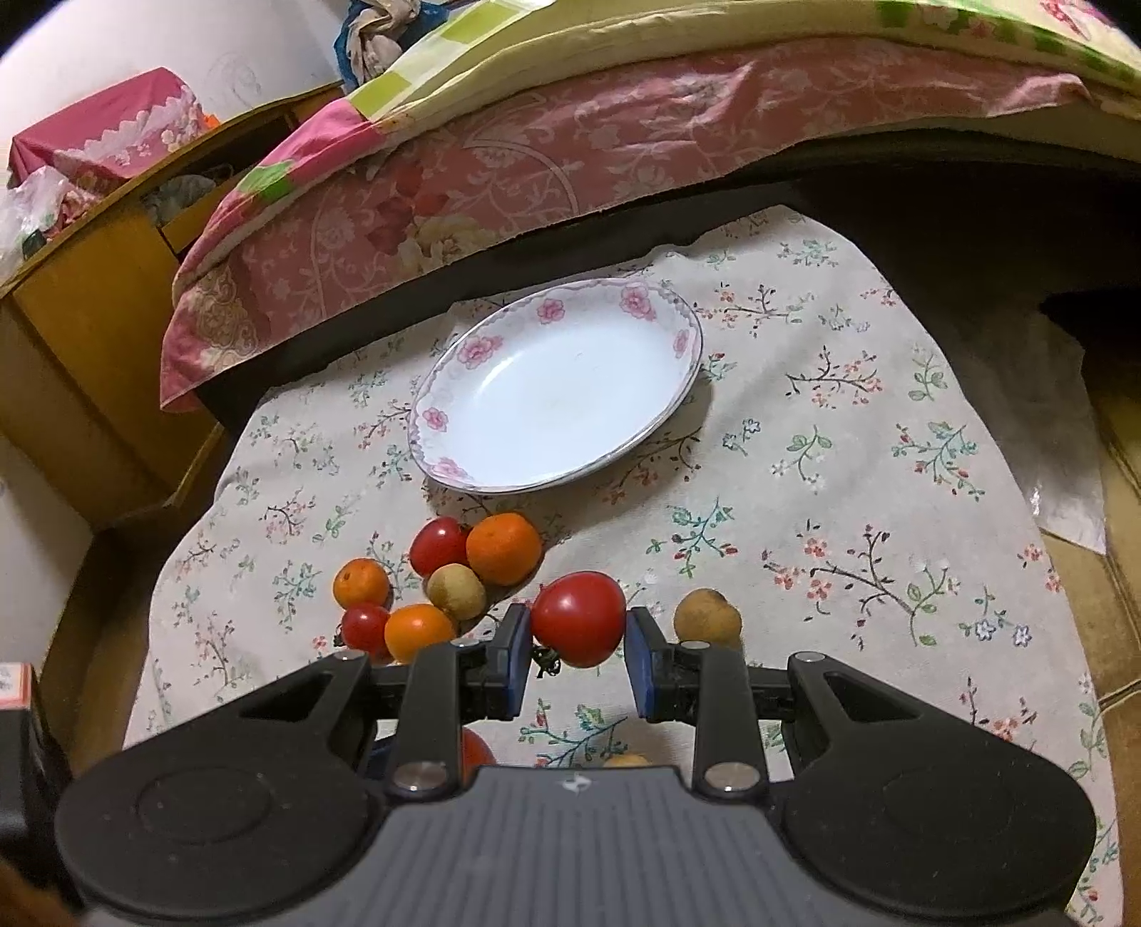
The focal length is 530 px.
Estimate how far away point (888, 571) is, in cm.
19.7
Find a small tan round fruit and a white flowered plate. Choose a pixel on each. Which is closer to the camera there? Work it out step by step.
Small tan round fruit: pixel (457, 590), depth ≈ 24.6 cm
White flowered plate: pixel (564, 378), depth ≈ 33.7 cm
Comparison: 24.6 < 33.7
Answer: small tan round fruit
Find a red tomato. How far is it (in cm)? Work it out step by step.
Location: (576, 612)
Edge pixels: (546, 585), (617, 645)
Apparent size = √((617 − 546)² + (645 − 585)²) = 93 px
True size ≈ 2.6 cm
Depth = focal length × true size ÷ apparent size = 530 × 2.6 ÷ 93 = 14.8 cm
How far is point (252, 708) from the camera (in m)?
0.066
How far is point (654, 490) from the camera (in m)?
0.261
